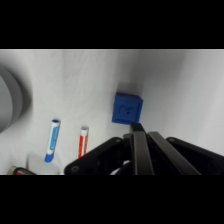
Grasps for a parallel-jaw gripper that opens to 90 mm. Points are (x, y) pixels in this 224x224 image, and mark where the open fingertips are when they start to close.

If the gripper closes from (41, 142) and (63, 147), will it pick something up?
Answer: Yes

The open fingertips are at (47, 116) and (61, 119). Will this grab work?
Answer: No

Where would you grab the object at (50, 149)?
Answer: [[46, 139], [60, 143]]

